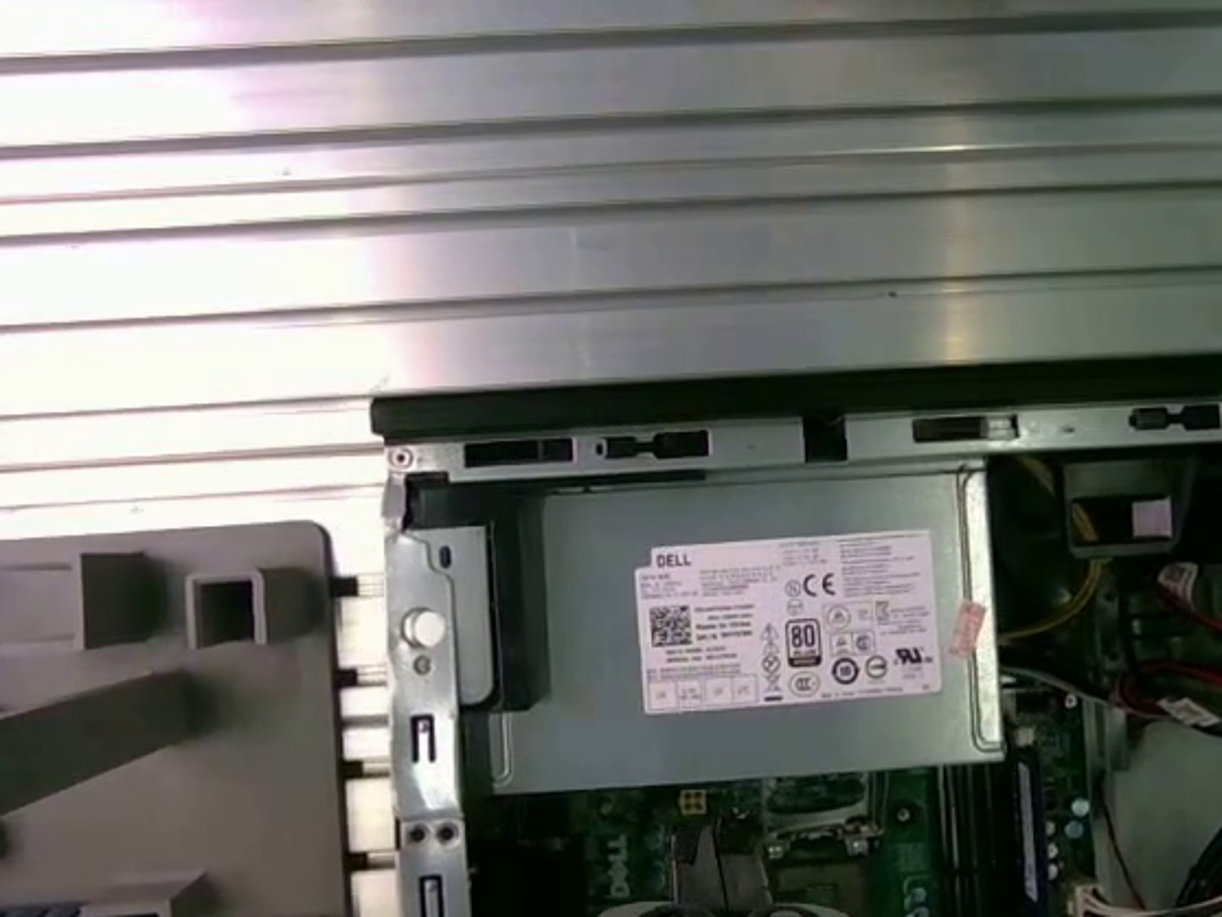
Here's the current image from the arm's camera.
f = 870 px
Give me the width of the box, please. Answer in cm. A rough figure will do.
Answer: 8 cm
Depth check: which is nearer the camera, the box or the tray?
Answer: the box
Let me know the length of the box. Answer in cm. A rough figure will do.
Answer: 11 cm
